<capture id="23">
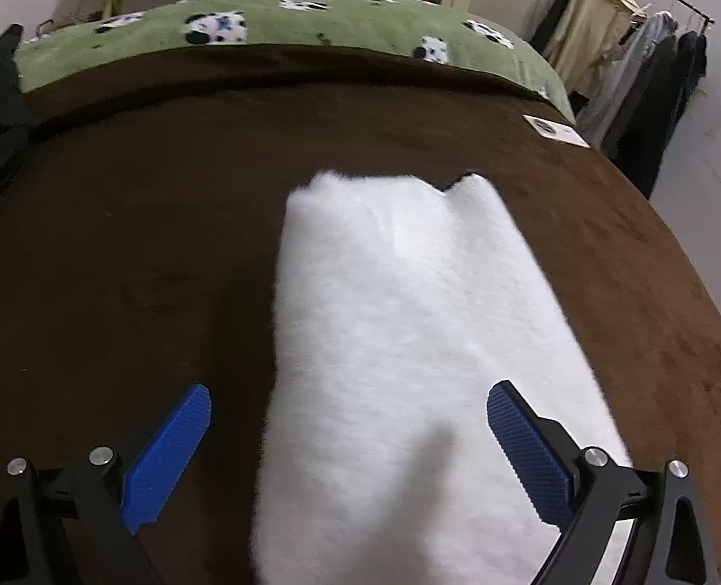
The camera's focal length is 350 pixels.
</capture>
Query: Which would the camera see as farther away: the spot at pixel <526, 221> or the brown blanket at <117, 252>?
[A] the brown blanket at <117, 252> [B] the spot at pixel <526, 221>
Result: [B]
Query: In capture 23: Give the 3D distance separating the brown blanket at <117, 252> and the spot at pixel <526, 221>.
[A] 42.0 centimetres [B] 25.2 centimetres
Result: [A]
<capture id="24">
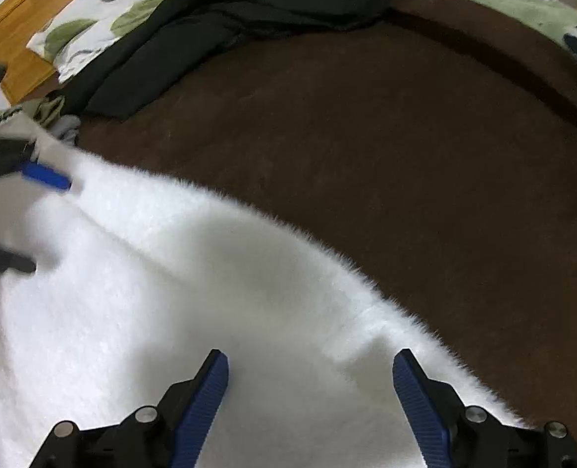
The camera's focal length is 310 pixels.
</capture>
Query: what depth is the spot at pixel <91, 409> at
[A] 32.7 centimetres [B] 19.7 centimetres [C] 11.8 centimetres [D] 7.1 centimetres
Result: [C]
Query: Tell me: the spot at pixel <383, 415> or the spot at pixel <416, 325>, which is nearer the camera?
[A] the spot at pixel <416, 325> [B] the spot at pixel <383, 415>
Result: [B]
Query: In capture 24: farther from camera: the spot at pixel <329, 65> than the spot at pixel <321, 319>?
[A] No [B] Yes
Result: [B]
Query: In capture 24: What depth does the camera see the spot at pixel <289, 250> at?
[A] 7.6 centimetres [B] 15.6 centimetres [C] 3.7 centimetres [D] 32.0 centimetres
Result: [B]
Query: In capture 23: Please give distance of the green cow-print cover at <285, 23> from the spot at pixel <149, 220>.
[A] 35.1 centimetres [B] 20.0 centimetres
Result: [A]
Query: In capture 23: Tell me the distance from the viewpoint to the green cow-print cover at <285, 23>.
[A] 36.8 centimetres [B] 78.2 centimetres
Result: [A]
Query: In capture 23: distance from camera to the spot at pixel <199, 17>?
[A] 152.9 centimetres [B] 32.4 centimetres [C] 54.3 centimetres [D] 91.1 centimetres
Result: [B]
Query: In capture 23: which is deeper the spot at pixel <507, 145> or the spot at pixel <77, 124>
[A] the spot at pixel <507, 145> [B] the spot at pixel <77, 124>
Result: [A]
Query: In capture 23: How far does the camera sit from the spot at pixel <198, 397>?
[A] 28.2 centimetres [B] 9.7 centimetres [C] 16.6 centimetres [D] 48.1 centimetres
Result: [B]
